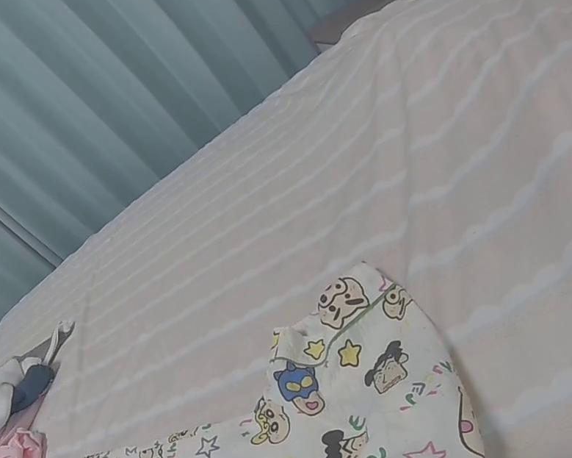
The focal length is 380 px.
**Along the viewing direction, how far away is the point at (8, 208)? I need it in cm. Tell me briefly.**
That's 134.4 centimetres.

**Please compare the point at (314, 77) and the point at (276, 317) and say which is nearer to the camera. Tell me briefly.**
The point at (276, 317) sits closer.

**does the camera sit more than 32 centimetres from the point at (493, 428)**
no

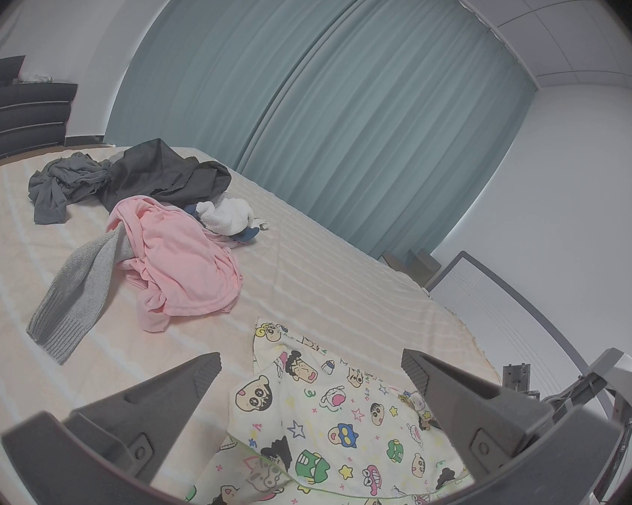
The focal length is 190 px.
**Along the viewing direction, how far away is the point at (244, 314)? I need it in cm. Tell me briefly.**
That's 32.8 centimetres.

**Please compare the point at (338, 220) and the point at (324, 132) and say which is nearer to the camera. Tell me briefly.**
The point at (324, 132) sits closer.

**does the camera sit more than 50 centimetres from the point at (478, 254)**
yes

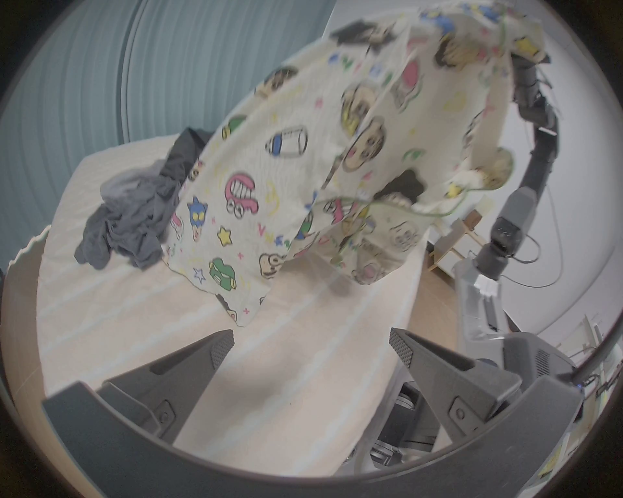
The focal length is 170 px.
**Along the viewing direction, how far away is the point at (313, 334)? I need it in cm. Tell me briefly.**
That's 23.7 centimetres.

**Please compare the point at (311, 257) and the point at (317, 319) and say which is nearer to the camera. Tell me briefly.**
The point at (317, 319) sits closer.

**does the camera sit more than 10 centimetres from the point at (195, 312)**
yes

